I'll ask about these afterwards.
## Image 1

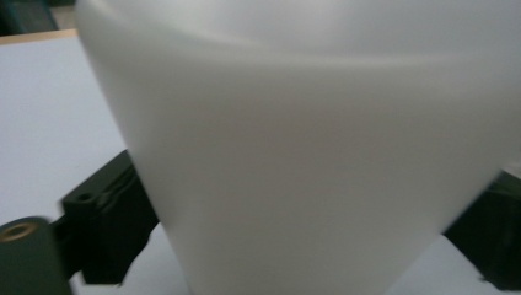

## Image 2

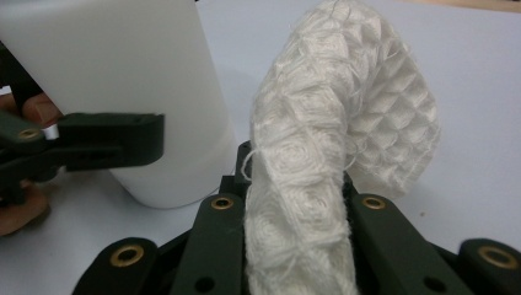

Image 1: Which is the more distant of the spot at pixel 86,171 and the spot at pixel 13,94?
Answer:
the spot at pixel 13,94
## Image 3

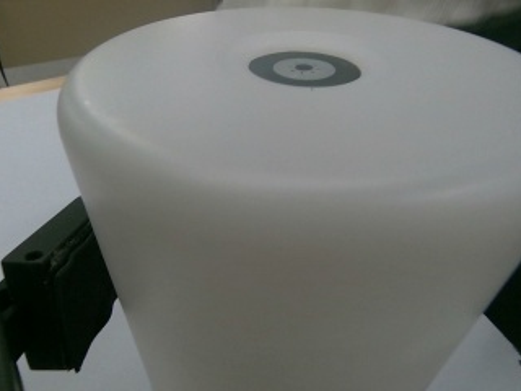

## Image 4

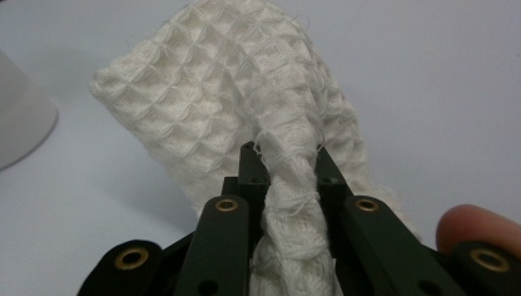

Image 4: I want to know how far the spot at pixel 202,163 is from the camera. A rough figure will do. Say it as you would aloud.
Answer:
twelve centimetres
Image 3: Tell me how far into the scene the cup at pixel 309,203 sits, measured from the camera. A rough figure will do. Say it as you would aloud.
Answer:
four centimetres
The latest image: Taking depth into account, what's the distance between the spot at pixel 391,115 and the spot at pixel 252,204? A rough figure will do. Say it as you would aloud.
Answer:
thirteen centimetres
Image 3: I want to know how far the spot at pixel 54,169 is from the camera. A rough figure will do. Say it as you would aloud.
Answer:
twenty-six centimetres
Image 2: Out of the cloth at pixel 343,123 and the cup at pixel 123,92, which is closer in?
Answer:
the cloth
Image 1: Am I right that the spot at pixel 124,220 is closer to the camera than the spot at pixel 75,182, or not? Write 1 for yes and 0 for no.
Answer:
1
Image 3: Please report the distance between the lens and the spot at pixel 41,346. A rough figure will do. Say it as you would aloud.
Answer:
seven centimetres
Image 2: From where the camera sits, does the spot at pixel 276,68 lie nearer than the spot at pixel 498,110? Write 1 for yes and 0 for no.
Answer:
1
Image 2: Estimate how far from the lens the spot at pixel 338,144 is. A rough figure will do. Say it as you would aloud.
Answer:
seven centimetres
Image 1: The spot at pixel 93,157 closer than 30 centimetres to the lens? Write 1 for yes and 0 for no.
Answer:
1
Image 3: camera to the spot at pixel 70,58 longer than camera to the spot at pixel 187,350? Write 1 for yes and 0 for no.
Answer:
1
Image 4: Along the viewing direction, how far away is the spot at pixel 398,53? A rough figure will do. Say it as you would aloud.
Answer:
twenty-one centimetres
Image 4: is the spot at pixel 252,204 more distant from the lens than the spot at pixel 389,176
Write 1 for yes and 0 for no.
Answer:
0
